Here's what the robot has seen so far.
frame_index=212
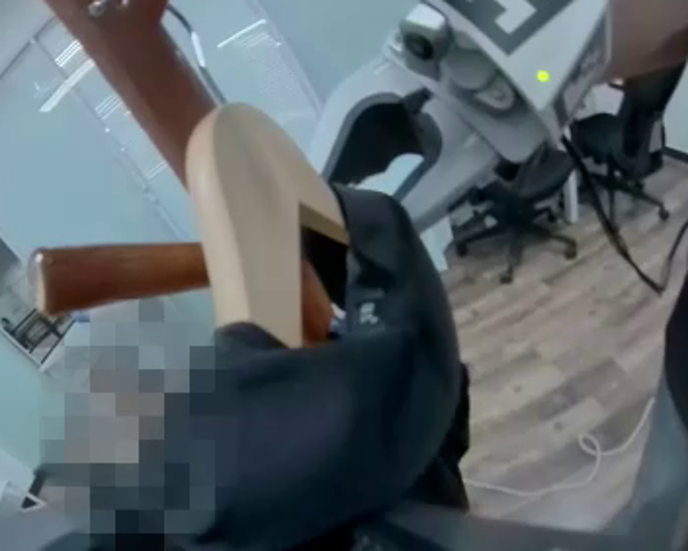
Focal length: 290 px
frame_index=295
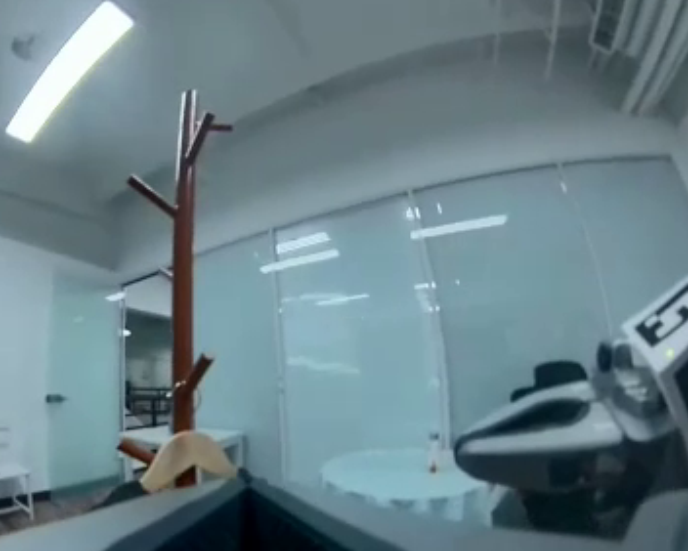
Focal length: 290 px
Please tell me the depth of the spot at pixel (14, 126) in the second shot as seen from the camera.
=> 3.7 feet
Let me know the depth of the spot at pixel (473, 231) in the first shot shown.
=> 6.3 feet
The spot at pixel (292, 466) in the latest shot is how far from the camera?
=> 6.1 feet
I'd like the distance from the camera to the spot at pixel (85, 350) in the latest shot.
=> 7.0 feet
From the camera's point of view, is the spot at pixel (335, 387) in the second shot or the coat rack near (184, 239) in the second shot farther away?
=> the spot at pixel (335, 387) in the second shot
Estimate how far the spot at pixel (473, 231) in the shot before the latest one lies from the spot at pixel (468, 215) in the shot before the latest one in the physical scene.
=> 0.8 feet
